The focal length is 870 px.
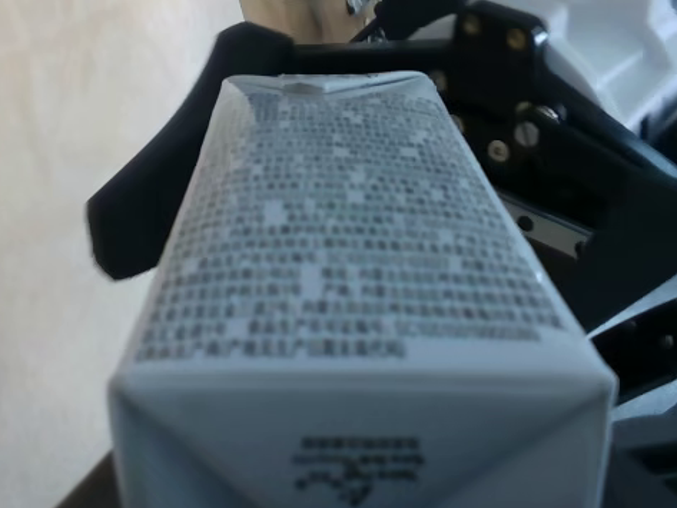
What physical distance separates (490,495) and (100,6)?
1.592 feet

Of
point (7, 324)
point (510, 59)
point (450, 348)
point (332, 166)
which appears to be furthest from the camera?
point (7, 324)

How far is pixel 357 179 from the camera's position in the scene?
3.75 inches

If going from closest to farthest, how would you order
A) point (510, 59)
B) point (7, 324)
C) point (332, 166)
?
point (332, 166)
point (510, 59)
point (7, 324)

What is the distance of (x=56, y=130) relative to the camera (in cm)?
44.0

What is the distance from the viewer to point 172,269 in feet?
0.263

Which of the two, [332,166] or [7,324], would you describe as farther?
[7,324]

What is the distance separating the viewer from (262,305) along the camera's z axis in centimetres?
7.3

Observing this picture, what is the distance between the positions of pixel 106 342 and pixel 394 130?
14.64 inches

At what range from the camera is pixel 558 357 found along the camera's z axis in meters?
0.069

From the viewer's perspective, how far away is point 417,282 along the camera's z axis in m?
0.077

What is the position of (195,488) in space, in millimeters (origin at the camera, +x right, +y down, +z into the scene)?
(-11, 19, 70)

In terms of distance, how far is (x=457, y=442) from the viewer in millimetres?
69

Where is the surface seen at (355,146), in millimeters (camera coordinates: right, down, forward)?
(2, -13, 103)

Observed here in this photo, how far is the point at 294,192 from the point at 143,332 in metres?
0.026

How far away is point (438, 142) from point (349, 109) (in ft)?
0.048

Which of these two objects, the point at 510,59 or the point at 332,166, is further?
the point at 510,59

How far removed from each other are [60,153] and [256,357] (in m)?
0.401

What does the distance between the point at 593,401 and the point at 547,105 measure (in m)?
0.121

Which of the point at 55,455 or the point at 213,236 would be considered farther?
the point at 55,455

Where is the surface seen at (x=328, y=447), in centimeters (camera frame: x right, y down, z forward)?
(-0.1, 1.5, 6.8)

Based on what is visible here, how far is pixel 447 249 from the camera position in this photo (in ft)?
0.270

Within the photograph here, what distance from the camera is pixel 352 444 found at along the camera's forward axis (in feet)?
0.224
